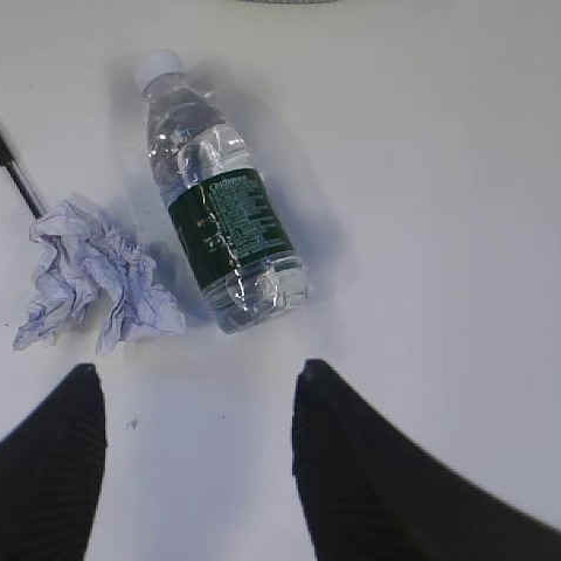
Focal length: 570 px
If a robot that mixes up left and right were told to grab the one on the right in this view, which of the white cap seen at <159, 63> or the bottle seen at <248, 269> would it grab? The white cap
Suppose something hits the white cap seen at <159, 63> on the side opposite the bottle seen at <248, 269>. Does the white cap seen at <159, 63> move left or right in the image? Right
